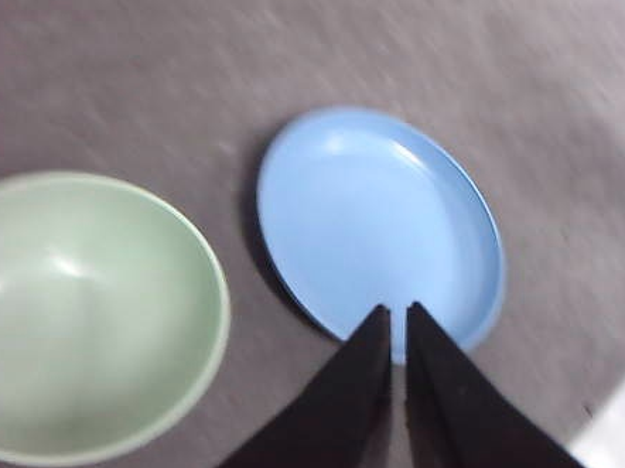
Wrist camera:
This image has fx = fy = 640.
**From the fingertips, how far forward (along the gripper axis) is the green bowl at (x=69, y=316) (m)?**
0.182 m ahead.

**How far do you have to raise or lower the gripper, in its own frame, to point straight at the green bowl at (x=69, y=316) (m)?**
Shift 0.118 m down.

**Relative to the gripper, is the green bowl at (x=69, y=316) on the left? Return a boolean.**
True

